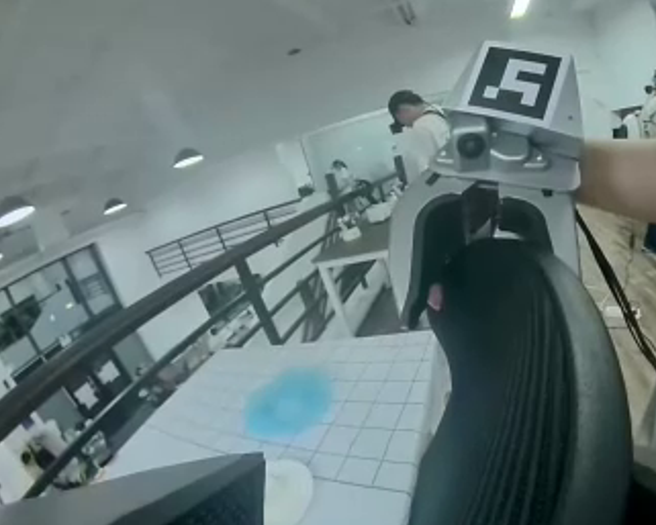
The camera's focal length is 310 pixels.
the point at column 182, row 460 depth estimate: 63.2 cm
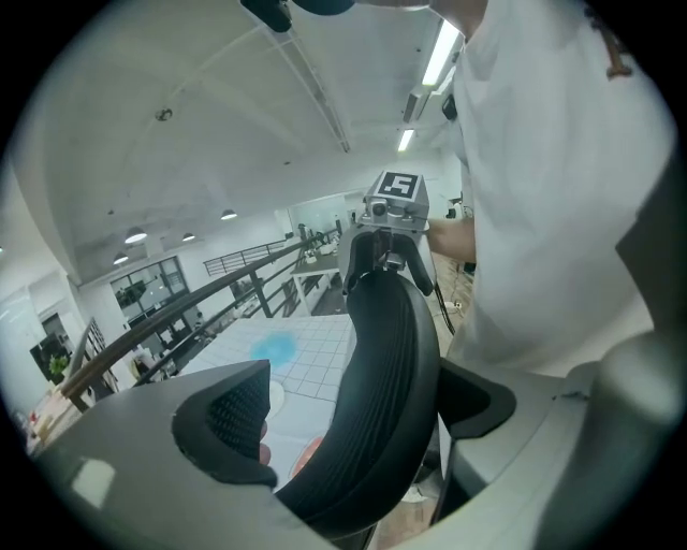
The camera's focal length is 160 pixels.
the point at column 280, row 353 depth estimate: 60.5 cm
